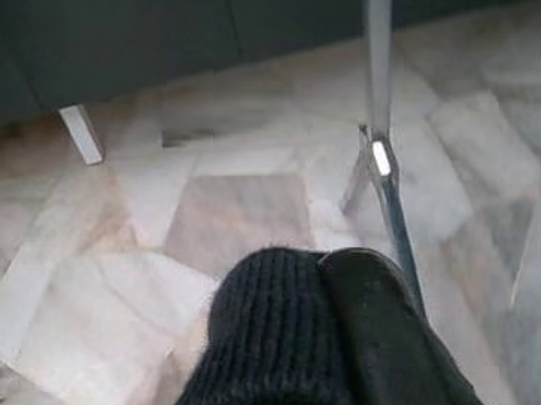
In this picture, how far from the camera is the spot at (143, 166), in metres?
1.262 metres
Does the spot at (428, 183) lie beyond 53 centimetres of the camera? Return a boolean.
true
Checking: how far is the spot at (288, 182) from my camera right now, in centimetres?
114.7 centimetres
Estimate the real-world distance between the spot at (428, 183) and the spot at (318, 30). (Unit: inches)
12.8 inches
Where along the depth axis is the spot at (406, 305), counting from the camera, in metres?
0.075 metres
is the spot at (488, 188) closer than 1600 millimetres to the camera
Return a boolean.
true
